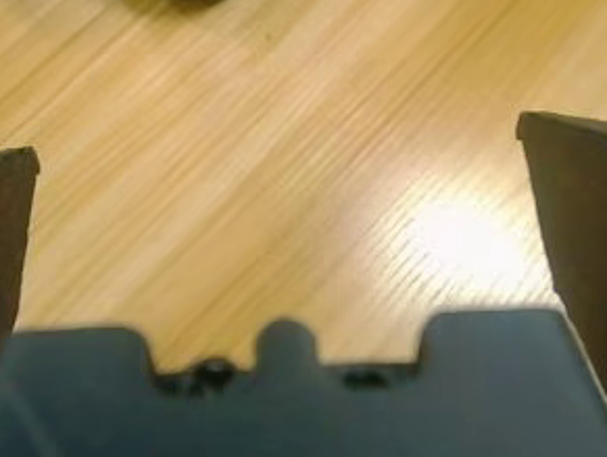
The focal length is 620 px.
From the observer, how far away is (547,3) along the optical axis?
1.071ft

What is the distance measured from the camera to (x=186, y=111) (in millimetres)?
292

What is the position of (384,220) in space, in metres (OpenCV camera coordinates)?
(0.038, -0.004, 0.290)

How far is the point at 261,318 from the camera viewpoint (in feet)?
0.900

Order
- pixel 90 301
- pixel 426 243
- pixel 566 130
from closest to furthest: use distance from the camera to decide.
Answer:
pixel 566 130, pixel 90 301, pixel 426 243

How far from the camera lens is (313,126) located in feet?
0.976

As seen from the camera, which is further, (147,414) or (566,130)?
(566,130)

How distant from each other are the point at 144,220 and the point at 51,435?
0.235 metres

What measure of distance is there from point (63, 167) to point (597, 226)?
0.240m

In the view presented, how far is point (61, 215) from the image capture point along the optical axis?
27.5 cm

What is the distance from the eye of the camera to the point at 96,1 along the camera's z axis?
29.9 centimetres

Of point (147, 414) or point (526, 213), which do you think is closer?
point (147, 414)

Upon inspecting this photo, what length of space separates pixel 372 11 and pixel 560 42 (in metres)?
0.098

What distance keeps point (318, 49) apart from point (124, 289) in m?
0.150

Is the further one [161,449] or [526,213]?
[526,213]

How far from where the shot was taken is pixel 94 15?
29.8 cm

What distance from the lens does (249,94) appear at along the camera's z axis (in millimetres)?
297

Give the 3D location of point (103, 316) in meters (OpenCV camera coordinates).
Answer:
(-0.087, 0.038, 0.267)

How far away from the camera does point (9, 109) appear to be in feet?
0.926

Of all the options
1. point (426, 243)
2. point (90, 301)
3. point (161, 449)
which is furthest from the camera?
point (426, 243)

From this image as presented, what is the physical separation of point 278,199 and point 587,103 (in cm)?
16.4

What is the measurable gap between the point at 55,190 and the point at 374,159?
0.149 m

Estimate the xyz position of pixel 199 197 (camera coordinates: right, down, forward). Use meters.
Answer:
(-0.048, -0.015, 0.284)
